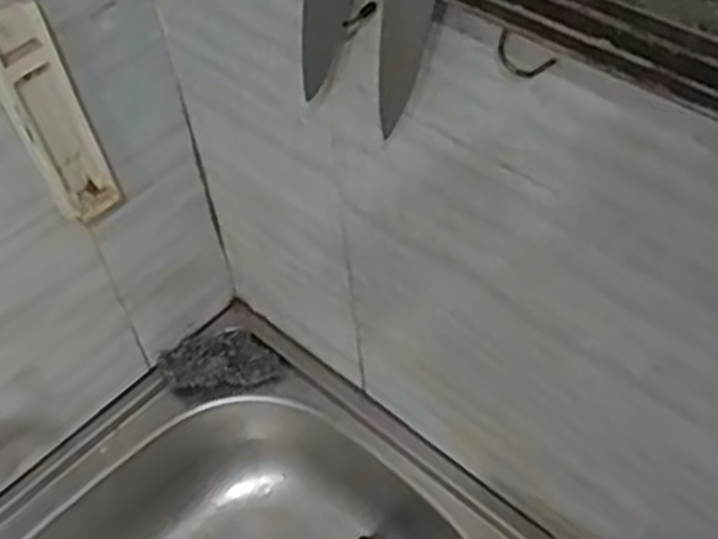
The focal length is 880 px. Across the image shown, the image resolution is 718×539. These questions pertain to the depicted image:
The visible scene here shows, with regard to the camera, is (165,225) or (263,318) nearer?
(165,225)

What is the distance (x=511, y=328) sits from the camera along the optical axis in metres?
0.618

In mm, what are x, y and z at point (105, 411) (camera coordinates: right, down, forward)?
(-249, 139, 887)

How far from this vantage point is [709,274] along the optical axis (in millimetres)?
450

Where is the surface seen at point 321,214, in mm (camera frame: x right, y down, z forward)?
(-30, -45, 709)

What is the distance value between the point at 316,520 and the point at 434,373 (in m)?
0.281

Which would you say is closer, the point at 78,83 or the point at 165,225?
the point at 78,83

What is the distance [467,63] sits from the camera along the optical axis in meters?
0.484

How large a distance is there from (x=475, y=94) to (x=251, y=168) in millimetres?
299

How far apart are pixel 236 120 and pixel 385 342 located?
9.03 inches

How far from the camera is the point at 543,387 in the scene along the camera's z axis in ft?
2.087

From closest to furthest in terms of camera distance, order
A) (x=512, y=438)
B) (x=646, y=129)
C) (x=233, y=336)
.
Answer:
(x=646, y=129) < (x=512, y=438) < (x=233, y=336)

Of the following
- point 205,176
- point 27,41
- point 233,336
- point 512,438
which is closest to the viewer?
point 27,41

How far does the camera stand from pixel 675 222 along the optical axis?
44.8 centimetres

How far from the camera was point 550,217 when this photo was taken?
514mm

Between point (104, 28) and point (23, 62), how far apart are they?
0.232ft

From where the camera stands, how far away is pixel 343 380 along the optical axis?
888 mm

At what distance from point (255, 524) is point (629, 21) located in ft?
2.361

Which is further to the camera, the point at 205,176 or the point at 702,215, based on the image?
the point at 205,176

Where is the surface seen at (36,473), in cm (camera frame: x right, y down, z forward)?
(-30.3, 19.1, 85.2)

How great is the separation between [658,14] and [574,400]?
0.331 meters

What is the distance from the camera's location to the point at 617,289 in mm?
515

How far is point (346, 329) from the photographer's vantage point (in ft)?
2.677
